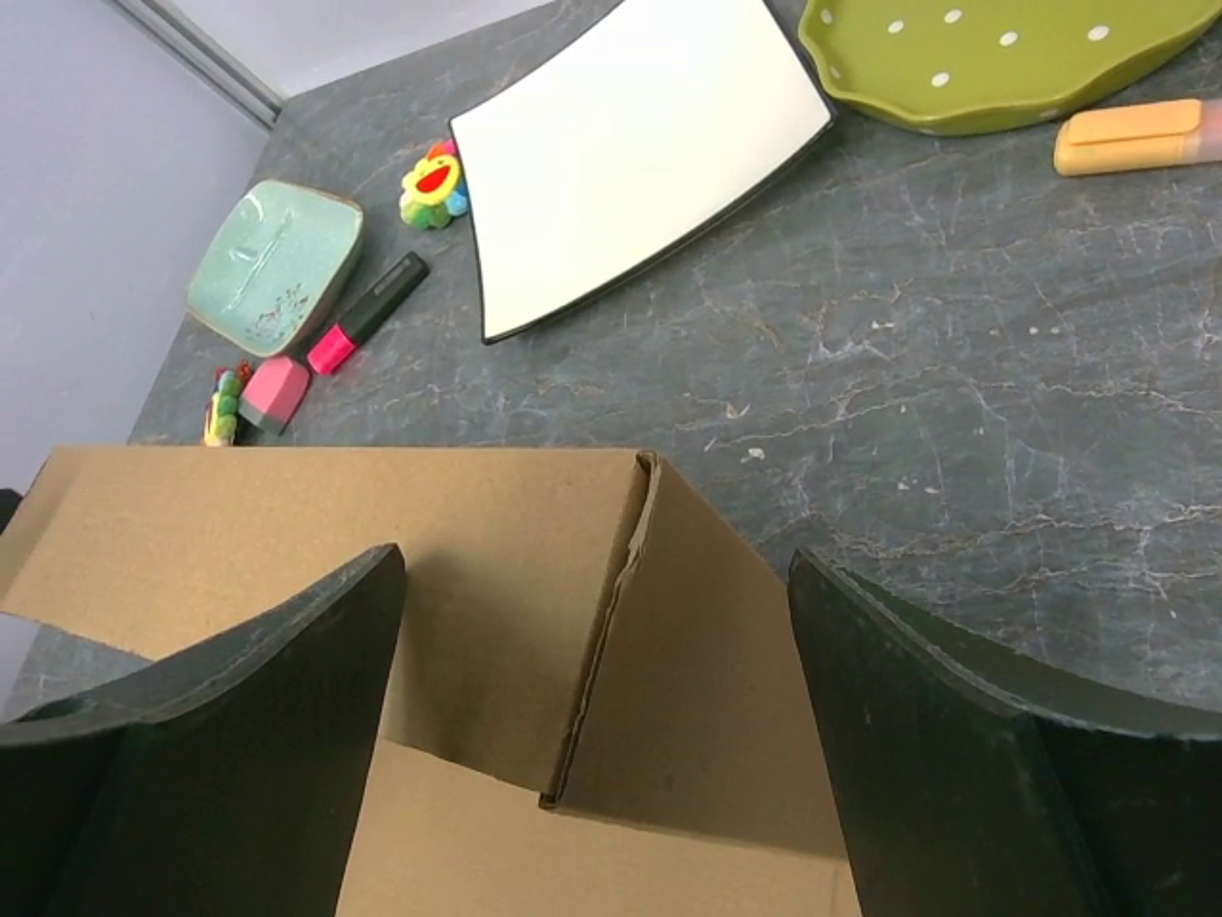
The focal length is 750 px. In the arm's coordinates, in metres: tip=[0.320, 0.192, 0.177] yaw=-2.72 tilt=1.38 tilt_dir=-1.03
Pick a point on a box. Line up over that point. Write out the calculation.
Box: pixel (596, 658)
Spot straight below the gripper: (597, 564)
Gap right in the image ≈ 0.010 m
Gap up in the image ≈ -0.023 m
Image right, in the arm's axes = (cos(yaw), sin(yaw)) = (cos(-2.72), sin(-2.72)) = (-0.912, -0.409)
Image up, in the arm's axes = (-sin(yaw), cos(yaw)) = (0.409, -0.912)
Move = gap right · image right + gap up · image up = 0.010 · (-0.912, -0.409) + (-0.023) · (0.409, -0.912) = (-0.019, 0.017) m
New position = tip + move = (0.320, 0.192) + (-0.019, 0.017) = (0.301, 0.209) m
Distance to move = √((-0.019)² + 0.017²) = 0.025 m
Already lined up (within 0.02 m)? 0.025 ≥ 0.02, so no
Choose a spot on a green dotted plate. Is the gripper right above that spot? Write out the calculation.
Green dotted plate: pixel (927, 65)
Spot straight below the gripper: (597, 564)
Gap right in the image ≈ 0.090 m
Gap up in the image ≈ 0.269 m
Image right, in the arm's axes = (cos(yaw), sin(yaw)) = (cos(-2.72), sin(-2.72)) = (-0.912, -0.409)
Image up, in the arm's axes = (-sin(yaw), cos(yaw)) = (0.409, -0.912)
Move = gap right · image right + gap up · image up = 0.090 · (-0.912, -0.409) + 0.269 · (0.409, -0.912) = (0.028, -0.282) m
New position = tip + move = (0.320, 0.192) + (0.028, -0.282) = (0.348, -0.090) m
Distance to move = √(0.028² + (-0.282)²) = 0.283 m
Lined up (within 0.02 m)? 0.283 ≥ 0.02, so no
